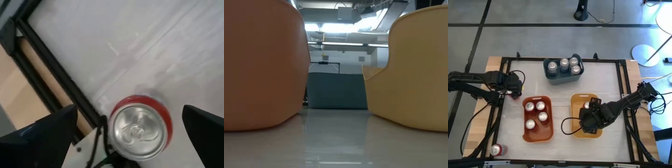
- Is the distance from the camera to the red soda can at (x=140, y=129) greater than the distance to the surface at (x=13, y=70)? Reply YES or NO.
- NO
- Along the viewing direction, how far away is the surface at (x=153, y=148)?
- 14.1 centimeters
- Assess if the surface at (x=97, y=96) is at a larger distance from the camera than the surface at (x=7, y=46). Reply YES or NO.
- NO
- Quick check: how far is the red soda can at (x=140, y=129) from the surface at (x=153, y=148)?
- 2.0 centimeters
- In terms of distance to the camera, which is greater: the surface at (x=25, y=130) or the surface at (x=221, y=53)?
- The surface at (x=221, y=53)
